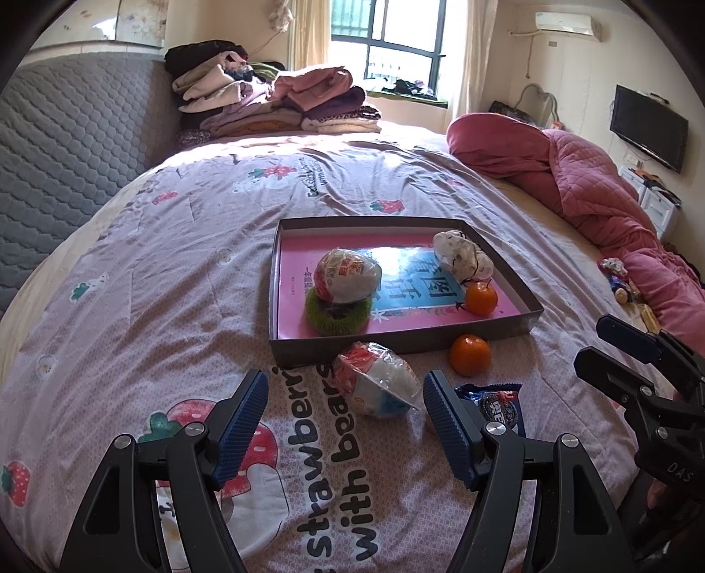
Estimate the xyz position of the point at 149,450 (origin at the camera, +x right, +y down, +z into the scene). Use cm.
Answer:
(-6.4, 4.8, 6.1)

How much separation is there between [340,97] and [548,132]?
35.90 inches

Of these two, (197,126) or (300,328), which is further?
(197,126)

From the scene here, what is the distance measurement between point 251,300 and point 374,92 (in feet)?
9.625

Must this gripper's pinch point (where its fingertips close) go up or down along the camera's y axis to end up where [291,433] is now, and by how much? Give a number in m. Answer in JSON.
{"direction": "down", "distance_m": 0.064}

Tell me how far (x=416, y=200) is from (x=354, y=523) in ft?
1.792

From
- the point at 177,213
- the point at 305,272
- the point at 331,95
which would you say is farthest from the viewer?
the point at 331,95

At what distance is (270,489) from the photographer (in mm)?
153

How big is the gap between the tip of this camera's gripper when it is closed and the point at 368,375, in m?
0.053

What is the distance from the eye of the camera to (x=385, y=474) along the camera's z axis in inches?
6.70

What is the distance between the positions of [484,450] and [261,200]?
51.3 cm

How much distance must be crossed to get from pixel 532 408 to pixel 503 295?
161mm

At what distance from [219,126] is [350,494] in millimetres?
1395

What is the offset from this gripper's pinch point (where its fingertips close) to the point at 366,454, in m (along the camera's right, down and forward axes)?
(0.014, 0.078, 0.049)

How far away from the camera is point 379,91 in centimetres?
222.1

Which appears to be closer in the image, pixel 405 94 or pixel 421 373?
pixel 421 373

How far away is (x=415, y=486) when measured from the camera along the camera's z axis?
163 mm

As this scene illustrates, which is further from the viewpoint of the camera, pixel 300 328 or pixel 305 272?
pixel 305 272

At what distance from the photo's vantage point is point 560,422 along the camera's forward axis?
0.194m

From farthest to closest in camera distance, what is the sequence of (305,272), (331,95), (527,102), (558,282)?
1. (527,102)
2. (331,95)
3. (558,282)
4. (305,272)

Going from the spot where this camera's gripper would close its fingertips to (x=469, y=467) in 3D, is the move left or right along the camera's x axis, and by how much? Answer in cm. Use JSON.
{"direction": "right", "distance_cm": 3.5}

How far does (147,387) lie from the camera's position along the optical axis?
195mm

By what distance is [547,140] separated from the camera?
657mm

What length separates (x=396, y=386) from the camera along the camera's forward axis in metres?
0.176

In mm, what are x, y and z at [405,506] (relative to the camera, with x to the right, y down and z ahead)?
(41, 145, 151)

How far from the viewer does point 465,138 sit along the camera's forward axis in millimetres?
776

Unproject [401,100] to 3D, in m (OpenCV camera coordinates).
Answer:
(0.564, -2.141, 2.264)
